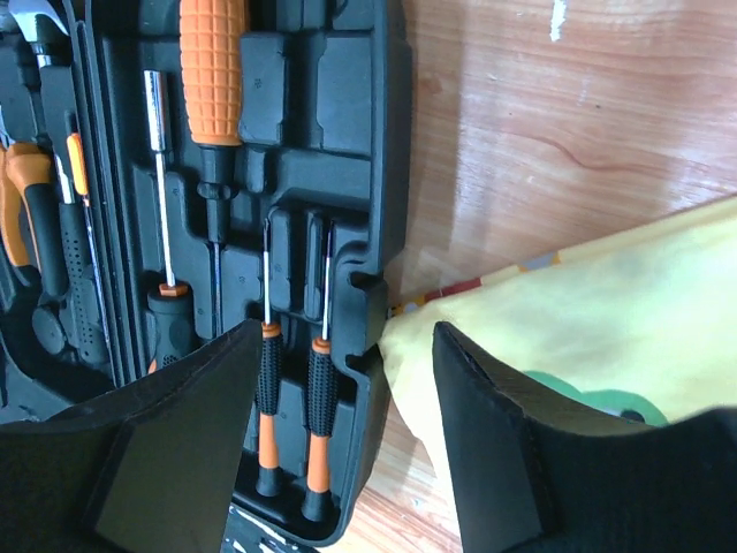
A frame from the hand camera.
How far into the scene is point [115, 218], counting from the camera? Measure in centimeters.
21.7cm
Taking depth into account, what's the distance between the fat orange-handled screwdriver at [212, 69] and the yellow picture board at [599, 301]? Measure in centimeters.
16.0cm
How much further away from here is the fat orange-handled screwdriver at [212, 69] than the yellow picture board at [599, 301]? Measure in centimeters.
2.3cm
